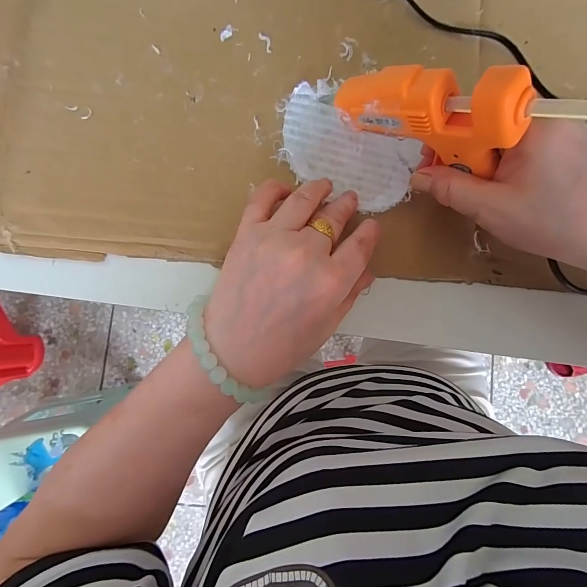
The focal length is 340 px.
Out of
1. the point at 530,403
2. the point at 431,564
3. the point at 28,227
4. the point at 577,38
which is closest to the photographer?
the point at 431,564

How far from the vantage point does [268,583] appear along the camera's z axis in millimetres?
146

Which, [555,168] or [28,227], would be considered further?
[28,227]

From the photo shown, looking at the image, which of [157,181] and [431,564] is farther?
[157,181]

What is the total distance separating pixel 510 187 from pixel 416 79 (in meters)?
0.08

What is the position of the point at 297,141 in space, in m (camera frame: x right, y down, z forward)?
(0.003, -0.111, 0.249)

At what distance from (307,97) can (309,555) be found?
0.28 meters

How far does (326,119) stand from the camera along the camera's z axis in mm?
253

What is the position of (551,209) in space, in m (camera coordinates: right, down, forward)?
(0.133, -0.043, 0.176)

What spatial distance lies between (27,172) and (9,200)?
0.02m

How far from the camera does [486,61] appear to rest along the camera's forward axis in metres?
0.28

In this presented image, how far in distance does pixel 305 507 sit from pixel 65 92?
0.31m

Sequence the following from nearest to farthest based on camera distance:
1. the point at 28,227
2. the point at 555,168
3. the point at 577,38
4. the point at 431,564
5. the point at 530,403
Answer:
the point at 431,564 < the point at 555,168 < the point at 28,227 < the point at 577,38 < the point at 530,403

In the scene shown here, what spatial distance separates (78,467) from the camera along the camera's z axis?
0.21 meters

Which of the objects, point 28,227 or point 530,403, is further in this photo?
point 530,403

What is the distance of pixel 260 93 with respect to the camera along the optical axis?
0.26 metres

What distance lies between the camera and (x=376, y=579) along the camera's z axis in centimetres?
14.4

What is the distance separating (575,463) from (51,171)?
1.228 ft

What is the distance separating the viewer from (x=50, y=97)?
0.792 ft

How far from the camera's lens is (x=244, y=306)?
0.19 m

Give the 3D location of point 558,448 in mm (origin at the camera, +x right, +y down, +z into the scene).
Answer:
(155, 91, 200)

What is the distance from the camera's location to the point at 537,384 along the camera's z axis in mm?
1067

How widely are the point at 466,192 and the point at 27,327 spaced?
3.829 feet
